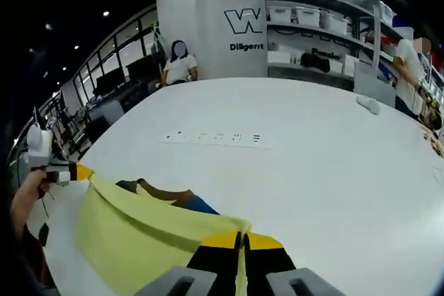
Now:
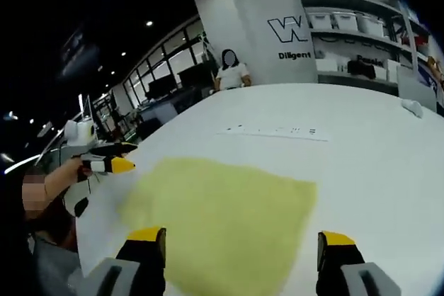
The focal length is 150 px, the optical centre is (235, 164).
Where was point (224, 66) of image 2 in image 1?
[173, 58]
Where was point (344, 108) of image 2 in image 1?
[293, 107]
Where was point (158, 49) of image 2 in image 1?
[110, 41]
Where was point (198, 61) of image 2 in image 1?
[147, 53]
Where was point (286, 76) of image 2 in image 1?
[235, 67]
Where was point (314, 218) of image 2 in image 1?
hidden
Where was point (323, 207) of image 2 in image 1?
[267, 230]
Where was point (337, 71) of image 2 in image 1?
[289, 63]
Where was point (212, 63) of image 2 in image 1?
[160, 55]
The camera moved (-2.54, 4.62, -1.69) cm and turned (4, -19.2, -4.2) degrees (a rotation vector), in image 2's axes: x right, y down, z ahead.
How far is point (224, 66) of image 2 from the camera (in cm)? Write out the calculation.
In image 1: (173, 58)
Lens distortion: too large to triangulate
Estimated depth ≈ 187.0 cm
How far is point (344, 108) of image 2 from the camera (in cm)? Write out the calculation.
In image 1: (293, 107)
Lens distortion: too large to triangulate
Estimated depth ≈ 36.3 cm
